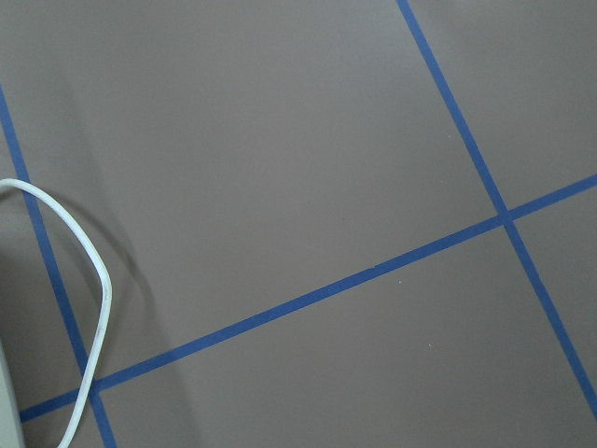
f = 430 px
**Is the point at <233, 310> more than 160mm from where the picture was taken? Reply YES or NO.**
YES

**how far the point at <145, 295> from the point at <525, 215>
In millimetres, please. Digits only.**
356

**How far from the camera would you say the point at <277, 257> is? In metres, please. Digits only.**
0.395

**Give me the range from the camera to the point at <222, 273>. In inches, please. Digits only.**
15.4

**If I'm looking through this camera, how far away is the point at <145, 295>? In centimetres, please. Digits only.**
38.9

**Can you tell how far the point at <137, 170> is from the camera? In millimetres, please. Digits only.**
404

